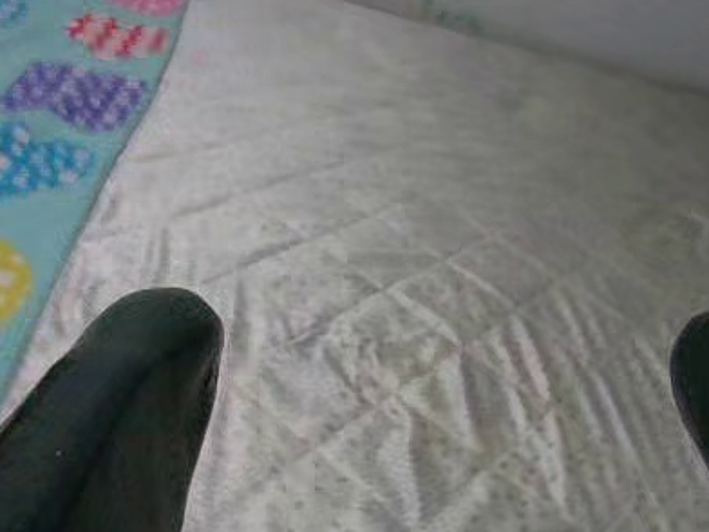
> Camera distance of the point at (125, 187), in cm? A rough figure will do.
approx. 76 cm
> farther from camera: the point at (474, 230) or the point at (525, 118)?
the point at (525, 118)
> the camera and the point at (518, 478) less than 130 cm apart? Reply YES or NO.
YES
